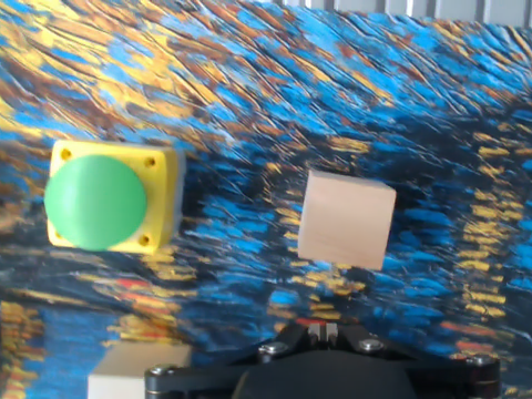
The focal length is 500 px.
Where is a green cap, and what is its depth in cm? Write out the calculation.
Pixel: (93, 198)
Endpoints: (54, 227), (136, 175)
Size in the image = √((136 − 54)² + (227 − 175)²) = 97 px
Actual size ≈ 6.0 cm
Distance = focal length × actual size ÷ size in the image = 500 × 6.0 ÷ 97 = 30.9 cm
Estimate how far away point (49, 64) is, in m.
0.38
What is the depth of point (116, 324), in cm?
40.1
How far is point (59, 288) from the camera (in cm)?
39.3
